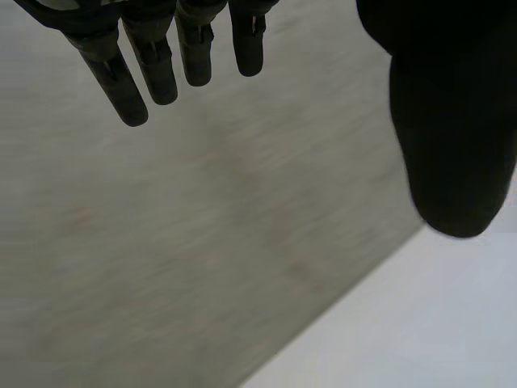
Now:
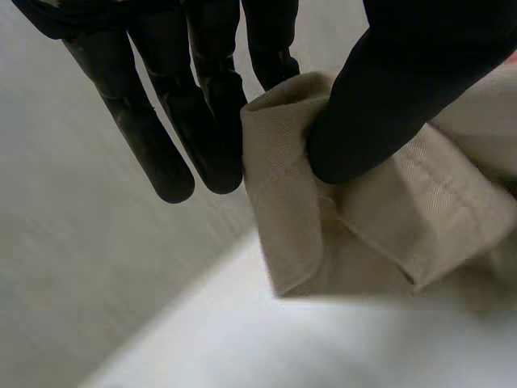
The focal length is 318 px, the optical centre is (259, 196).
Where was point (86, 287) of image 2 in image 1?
[186, 345]
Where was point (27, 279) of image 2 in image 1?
[141, 334]
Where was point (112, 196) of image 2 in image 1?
[213, 264]
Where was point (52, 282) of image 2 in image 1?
[160, 338]
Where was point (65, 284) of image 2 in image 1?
[170, 341]
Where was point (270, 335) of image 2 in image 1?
out of view
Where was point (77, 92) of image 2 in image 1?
[193, 174]
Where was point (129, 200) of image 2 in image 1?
[227, 269]
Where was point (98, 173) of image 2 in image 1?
[204, 243]
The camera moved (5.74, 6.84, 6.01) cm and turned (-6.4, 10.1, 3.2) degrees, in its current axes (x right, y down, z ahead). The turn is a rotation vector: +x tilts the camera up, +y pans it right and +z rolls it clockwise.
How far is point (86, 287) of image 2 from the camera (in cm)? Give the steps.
Match in image 1: (186, 345)
Lens distortion: small
Corrected for the turn = (186, 345) rotated by (6.4, -10.1, -3.2) degrees = (137, 316)
Disparity in x = 137 - 86 = 51 px
Pixels from centre = 137 - 259 = -122 px
Depth = (focal length * move right - pixels from centre * move ahead) / disparity = (318 * 5.74 - (-122) * 6.01) / 51 = (1825.32 - (-733.22)) / 51 = 2558.54 / 51 = 50.2 cm
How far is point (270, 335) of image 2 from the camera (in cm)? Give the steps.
Match in image 1: out of view, so can't triangulate
Depth by eye ~ 33.8 cm
